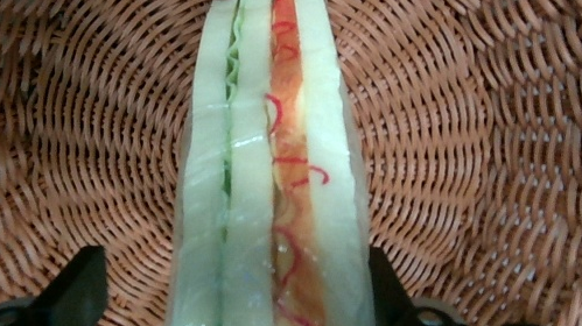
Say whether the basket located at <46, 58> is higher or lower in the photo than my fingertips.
higher
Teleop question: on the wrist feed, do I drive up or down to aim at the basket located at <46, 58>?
up
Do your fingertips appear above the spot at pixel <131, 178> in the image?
no
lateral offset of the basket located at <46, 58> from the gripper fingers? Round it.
left by 4 inches
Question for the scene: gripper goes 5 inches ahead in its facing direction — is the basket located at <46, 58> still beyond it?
no
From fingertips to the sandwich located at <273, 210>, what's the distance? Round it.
~2 inches
